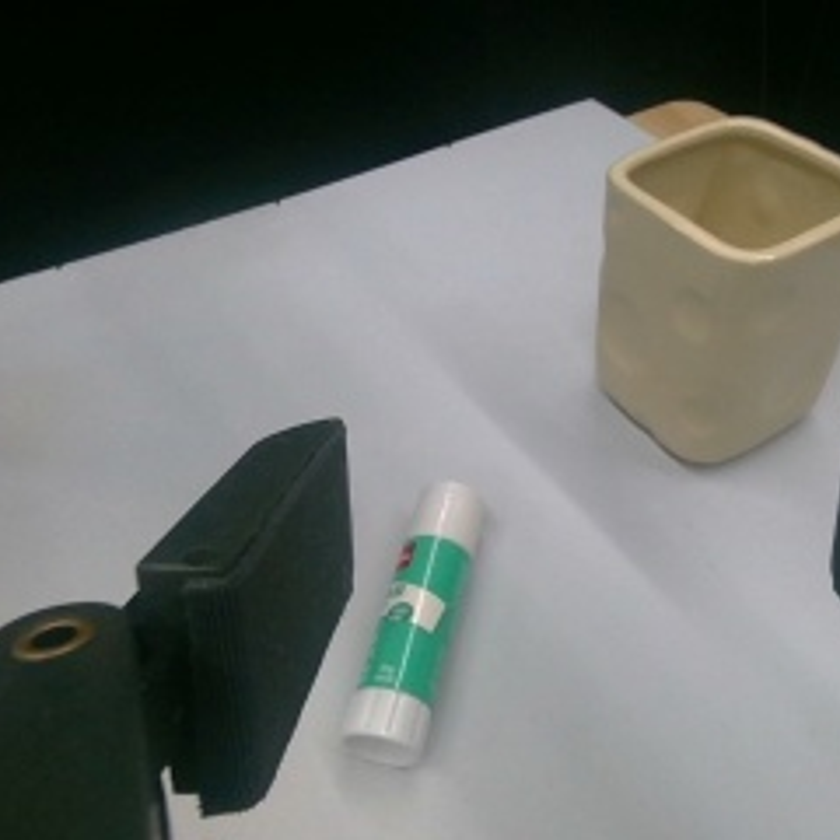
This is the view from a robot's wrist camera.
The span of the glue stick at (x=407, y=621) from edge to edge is 0.023 m.
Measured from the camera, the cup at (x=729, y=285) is 0.247 m away.
